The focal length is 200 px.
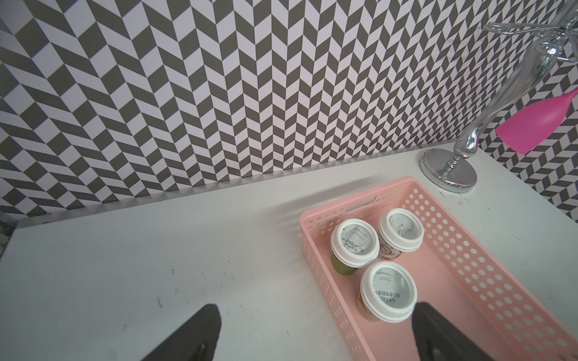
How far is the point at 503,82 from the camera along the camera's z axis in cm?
60.0

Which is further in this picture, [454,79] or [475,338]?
[454,79]

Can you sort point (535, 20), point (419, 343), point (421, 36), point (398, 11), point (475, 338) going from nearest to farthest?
point (419, 343), point (475, 338), point (398, 11), point (421, 36), point (535, 20)

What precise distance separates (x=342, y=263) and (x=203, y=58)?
0.351 m

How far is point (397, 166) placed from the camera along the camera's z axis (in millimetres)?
564

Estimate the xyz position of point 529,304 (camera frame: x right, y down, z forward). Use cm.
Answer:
(31.3, 14.6, 27.9)

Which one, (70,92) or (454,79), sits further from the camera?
(454,79)

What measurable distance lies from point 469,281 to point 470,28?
47.6cm

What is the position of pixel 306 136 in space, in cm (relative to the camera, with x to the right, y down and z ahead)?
(0.5, -11.8, 46.2)

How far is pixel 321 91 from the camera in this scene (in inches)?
15.68

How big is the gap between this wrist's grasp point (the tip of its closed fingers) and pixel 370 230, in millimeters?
242

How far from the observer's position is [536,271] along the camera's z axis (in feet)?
1.349

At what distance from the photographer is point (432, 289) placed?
0.354 metres

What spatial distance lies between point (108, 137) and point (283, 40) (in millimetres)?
306

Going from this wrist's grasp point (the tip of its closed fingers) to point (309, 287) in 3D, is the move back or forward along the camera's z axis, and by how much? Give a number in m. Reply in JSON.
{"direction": "forward", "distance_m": 0.232}

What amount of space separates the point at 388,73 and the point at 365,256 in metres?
0.363

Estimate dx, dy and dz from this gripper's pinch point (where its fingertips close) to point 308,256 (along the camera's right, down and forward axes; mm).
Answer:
(7, 48, 233)

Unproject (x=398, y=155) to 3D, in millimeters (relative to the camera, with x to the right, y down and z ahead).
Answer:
(276, -101, 596)

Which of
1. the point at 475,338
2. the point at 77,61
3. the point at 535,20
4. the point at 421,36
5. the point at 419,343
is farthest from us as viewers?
the point at 535,20

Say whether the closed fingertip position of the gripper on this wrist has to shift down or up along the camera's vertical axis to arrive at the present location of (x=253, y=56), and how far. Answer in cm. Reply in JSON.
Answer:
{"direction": "up", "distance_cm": 24.7}

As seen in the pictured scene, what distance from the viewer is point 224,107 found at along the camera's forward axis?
349mm

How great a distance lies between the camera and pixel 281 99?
1.246 feet

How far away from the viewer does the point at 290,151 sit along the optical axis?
1.549ft

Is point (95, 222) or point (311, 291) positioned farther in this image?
point (95, 222)

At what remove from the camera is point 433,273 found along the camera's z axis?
0.374m

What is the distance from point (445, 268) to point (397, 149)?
35.9cm

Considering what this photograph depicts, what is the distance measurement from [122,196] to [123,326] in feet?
0.745
